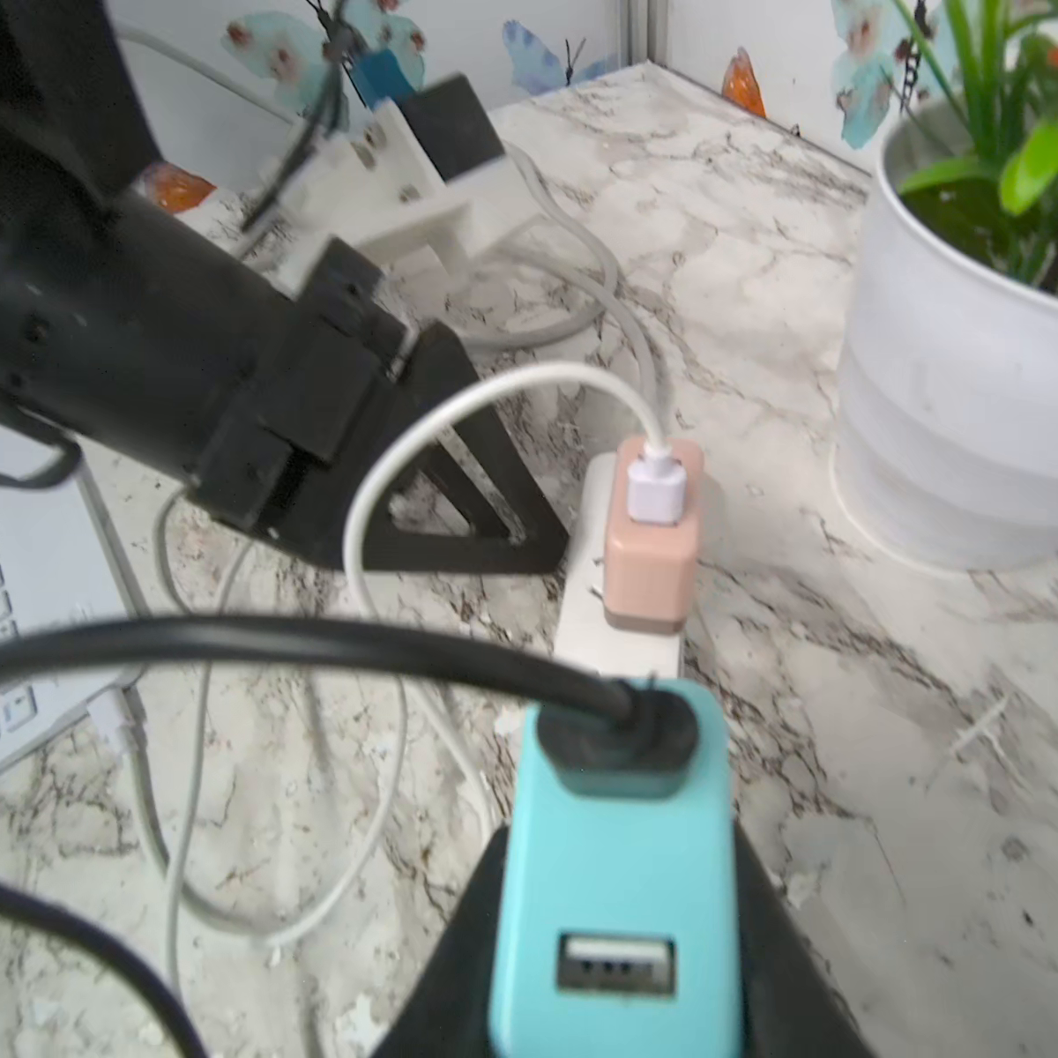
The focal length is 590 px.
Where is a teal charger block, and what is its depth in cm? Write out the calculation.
Location: (622, 872)
Edges: (505, 868), (734, 868)
Span in the image = 734 - 505 = 229 px
Actual span: about 2.6 cm
Depth = focal length * actual span / span in the image = 590 * 2.6 / 229 = 6.7 cm
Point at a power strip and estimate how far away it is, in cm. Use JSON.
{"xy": [592, 644], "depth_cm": 18.9}
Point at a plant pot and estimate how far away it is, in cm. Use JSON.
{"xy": [1028, 409], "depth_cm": 15.3}
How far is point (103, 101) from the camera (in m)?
0.112
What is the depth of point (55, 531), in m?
0.253
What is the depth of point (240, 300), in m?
0.136
